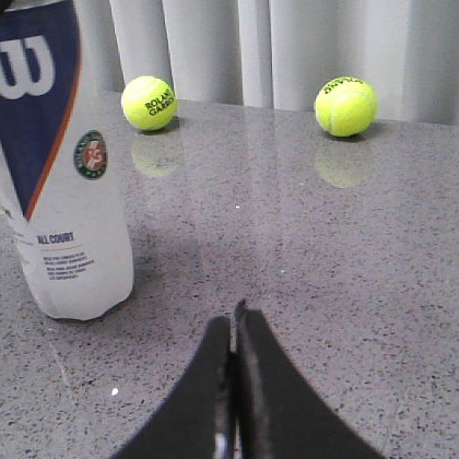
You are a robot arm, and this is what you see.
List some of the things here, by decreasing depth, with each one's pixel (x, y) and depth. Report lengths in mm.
1. yellow tennis ball: [149, 103]; 651 mm
2. yellow tennis ball: [345, 106]; 584 mm

